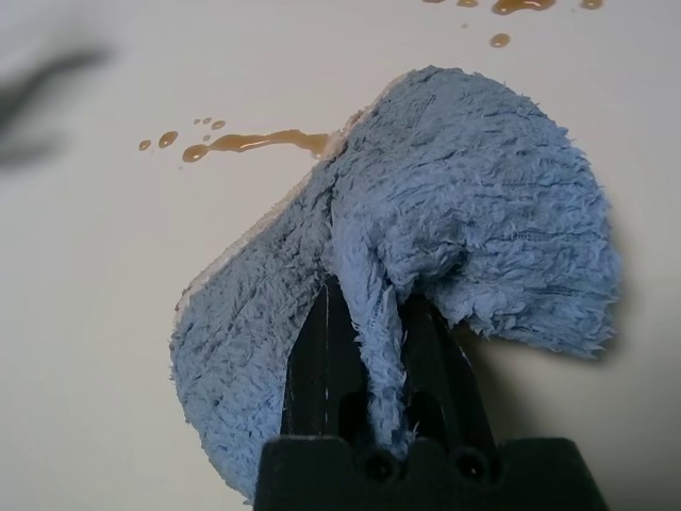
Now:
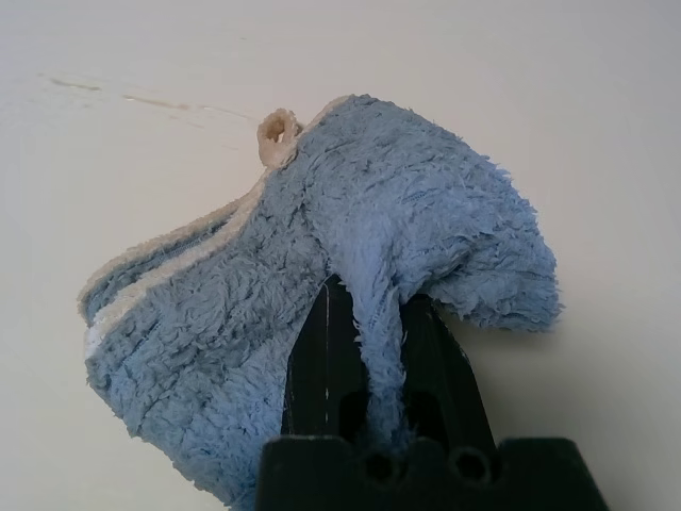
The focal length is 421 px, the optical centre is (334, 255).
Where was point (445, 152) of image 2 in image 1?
moved
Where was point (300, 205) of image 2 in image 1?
moved
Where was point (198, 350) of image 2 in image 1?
moved
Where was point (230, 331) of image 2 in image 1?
moved
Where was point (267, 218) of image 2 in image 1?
moved
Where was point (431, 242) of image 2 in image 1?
moved
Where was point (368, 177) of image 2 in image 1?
moved
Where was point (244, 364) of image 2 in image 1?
moved
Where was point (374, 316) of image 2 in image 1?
moved
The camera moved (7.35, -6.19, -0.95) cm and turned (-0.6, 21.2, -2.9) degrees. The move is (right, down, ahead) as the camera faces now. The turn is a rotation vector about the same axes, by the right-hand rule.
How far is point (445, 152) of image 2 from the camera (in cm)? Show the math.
Match in image 1: it moved, so can't triangulate
Estimated depth ≈ 11.2 cm
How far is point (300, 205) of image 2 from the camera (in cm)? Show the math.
Match in image 1: it moved, so can't triangulate
Estimated depth ≈ 12.3 cm
